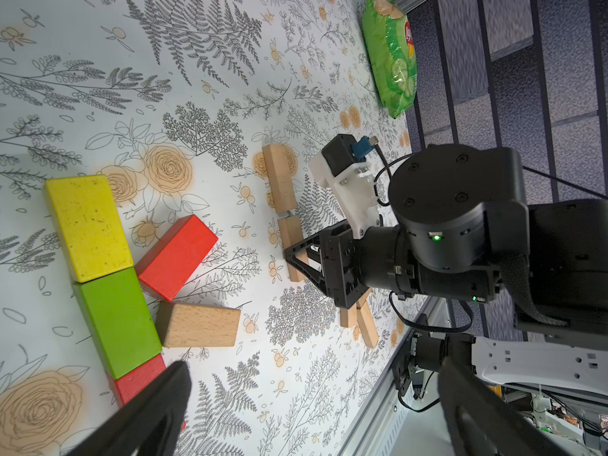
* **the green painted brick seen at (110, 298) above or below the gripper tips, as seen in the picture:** above
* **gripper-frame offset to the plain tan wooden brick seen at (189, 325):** left: 93 mm, then down: 64 mm, then forward: 80 mm
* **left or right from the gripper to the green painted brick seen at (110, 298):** left
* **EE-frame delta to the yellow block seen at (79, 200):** left: 140 mm, then up: 31 mm, then forward: 83 mm
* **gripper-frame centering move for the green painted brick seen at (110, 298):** left: 127 mm, then down: 23 mm
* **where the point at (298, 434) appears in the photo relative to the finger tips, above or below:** below
